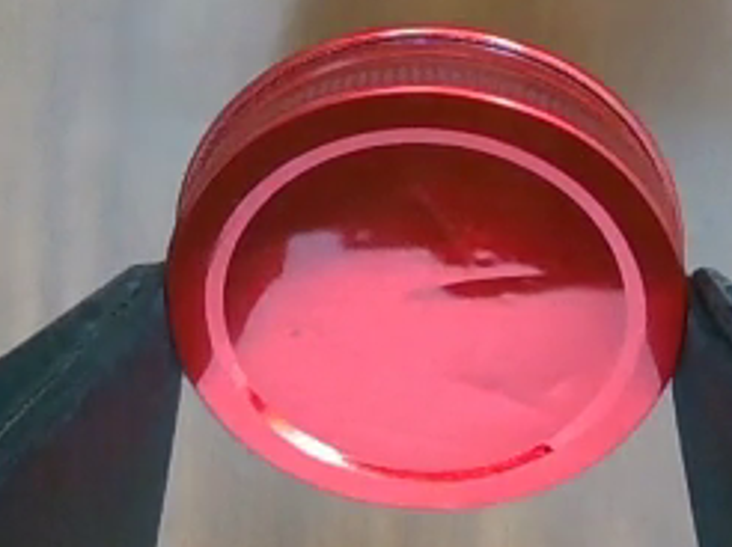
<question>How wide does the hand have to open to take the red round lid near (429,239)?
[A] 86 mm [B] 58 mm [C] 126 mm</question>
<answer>B</answer>
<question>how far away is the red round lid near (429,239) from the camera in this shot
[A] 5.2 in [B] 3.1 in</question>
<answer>A</answer>
